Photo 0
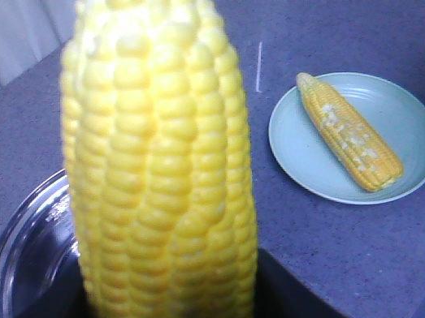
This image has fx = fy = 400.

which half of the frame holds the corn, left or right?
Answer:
Right.
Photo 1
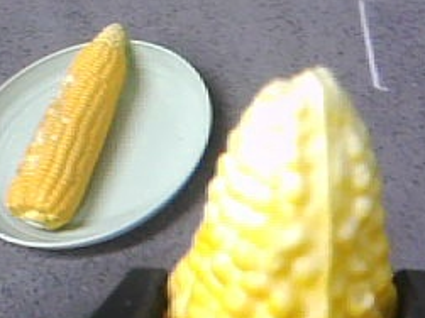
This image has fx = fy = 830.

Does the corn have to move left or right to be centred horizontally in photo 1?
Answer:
Right.
